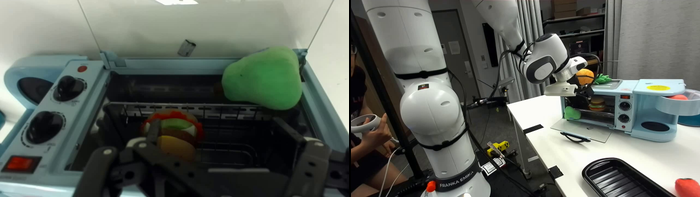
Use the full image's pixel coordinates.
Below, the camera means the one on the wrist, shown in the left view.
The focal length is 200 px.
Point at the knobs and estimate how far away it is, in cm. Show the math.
Location: (45, 127)
Edges: (33, 118), (54, 136)
Size in the image = √((54 − 33)² + (136 − 118)²) = 28 px
True size ≈ 2.8 cm
Depth = focal length × true size / size in the image = 200 × 2.8 / 28 = 20.0 cm
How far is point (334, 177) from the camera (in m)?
0.11
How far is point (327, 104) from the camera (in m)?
0.20
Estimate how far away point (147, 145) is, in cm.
11.5
